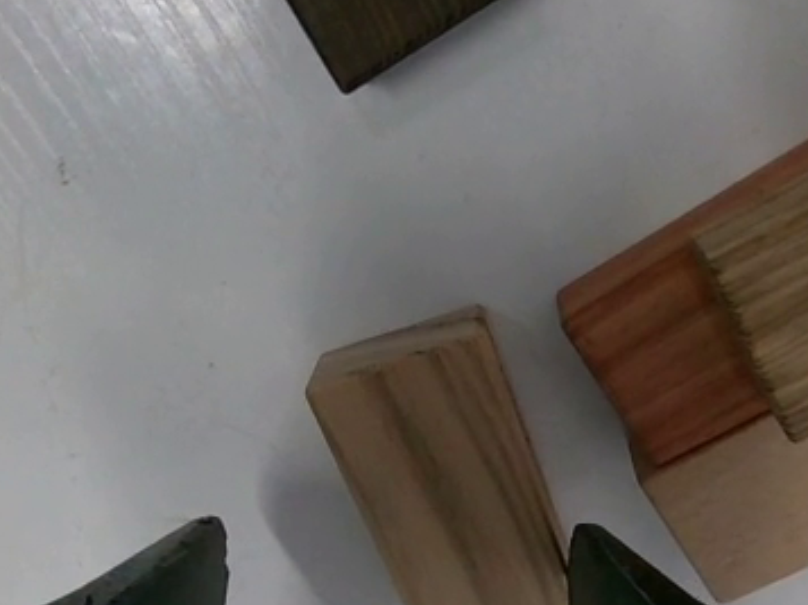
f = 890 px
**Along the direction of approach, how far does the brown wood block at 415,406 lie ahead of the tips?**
0.8 centimeters

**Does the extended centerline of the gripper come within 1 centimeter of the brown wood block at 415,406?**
nope

